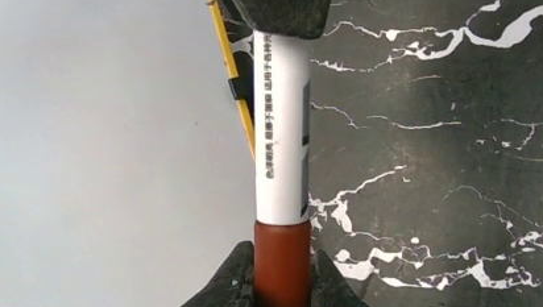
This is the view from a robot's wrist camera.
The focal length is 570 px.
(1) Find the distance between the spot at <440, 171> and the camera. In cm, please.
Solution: 32.1 centimetres
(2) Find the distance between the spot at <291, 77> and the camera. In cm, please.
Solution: 10.2 centimetres
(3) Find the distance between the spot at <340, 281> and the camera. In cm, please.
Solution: 11.2 centimetres
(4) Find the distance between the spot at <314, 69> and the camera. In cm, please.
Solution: 35.8 centimetres
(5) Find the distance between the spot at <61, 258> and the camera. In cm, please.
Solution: 25.7 centimetres
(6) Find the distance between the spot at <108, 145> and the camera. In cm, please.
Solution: 28.9 centimetres
